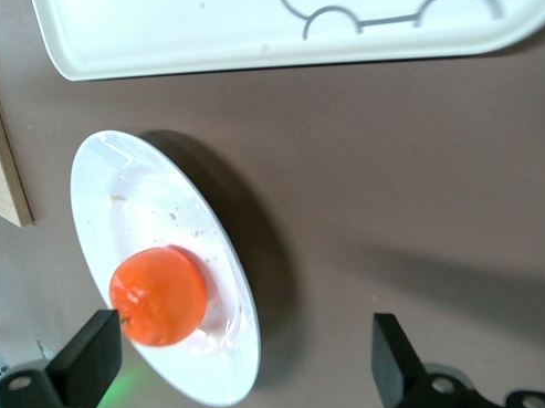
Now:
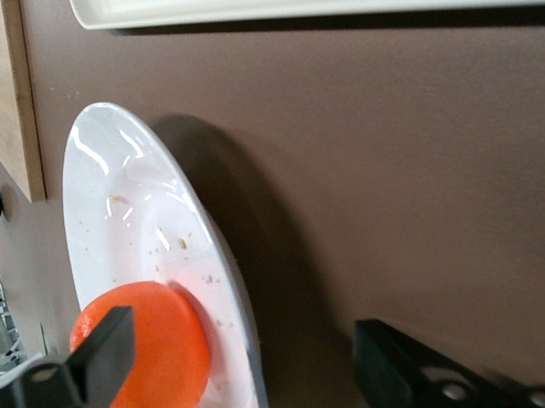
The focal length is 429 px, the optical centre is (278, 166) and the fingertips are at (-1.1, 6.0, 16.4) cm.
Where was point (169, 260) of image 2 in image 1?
[163, 231]
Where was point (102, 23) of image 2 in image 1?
[83, 76]
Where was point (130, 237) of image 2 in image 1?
[130, 224]
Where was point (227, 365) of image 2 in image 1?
[218, 289]
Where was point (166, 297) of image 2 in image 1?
[167, 253]
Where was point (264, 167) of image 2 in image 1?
[221, 153]
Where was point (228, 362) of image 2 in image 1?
[219, 286]
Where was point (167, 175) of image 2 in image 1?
[155, 171]
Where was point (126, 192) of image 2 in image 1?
[123, 191]
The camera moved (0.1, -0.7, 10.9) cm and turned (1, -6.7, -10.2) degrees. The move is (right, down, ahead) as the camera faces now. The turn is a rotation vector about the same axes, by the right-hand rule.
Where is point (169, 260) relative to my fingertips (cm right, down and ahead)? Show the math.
In image 1: (163, 231)
Lens distortion: small
Without the rotation = (163, 231) rotated by (-1, 6.7, 10.2) degrees = (205, 220)
Parallax in y = 220 - 260 = -40 px
Pixels from centre = 220 - 166 = 54 px
Depth = (focal length × move down - pixels from centre × move ahead) / parallax = (429 × (-0.7) - 54 × 10.9) / (-40) = (-300.3 - 588.6) / (-40) = -888.9 / (-40) = 22.2 cm
Right of the camera = (x - centre x) × depth / focal length = (169 - 278) × 22.2 / 429 = -5.6 cm
Down from the camera = (y - centre y) × depth / focal length = (260 - 166) × 22.2 / 429 = 4.9 cm
Offset = (right, down, depth) - fingertips = (-5.6, 4.9, 22.2) - (-1.1, 6.0, 16.4) = (-4.5, -1.1, 5.8) cm
Between the fingers? no
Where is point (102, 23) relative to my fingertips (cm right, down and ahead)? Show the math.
In image 1: (83, 76)
Lens distortion: small
Without the rotation = (83, 76) rotated by (-1, 6.7, 10.2) degrees = (158, 60)
Parallax in x = 158 - 102 = 56 px
Pixels from centre = 158 - 278 = -120 px
Depth = (focal length × move right - pixels from centre × move ahead) / parallax = (429 × 0.1 - (-120) × 10.9) / 56 = (42.9 - (-1308)) / 56 = 1350.9 / 56 = 24.1 cm
Right of the camera = (x - centre x) × depth / focal length = (102 - 278) × 24.1 / 429 = -9.9 cm
Down from the camera = (y - centre y) × depth / focal length = (23 - 166) × 24.1 / 429 = -8.0 cm
Offset = (right, down, depth) - fingertips = (-9.9, -8.0, 24.1) - (-1.1, 6.0, 16.4) = (-8.8, -14.0, 7.7) cm
Between the fingers? no
